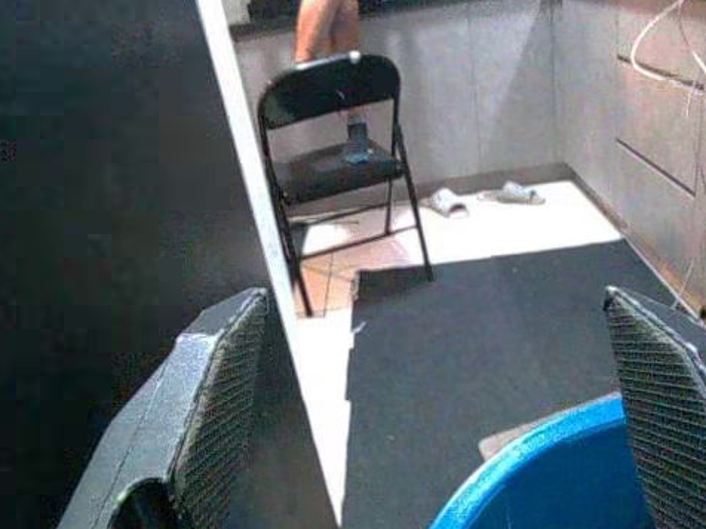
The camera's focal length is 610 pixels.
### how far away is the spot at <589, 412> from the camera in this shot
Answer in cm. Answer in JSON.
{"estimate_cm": 33.0}

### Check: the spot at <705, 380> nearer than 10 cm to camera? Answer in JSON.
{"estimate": true}

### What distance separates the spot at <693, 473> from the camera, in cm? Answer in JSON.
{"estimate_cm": 8.1}

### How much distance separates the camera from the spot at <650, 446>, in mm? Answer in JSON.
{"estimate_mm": 94}

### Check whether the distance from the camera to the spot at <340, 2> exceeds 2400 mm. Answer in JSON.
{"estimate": false}

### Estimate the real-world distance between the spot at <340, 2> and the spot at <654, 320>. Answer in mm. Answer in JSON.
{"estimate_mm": 1552}

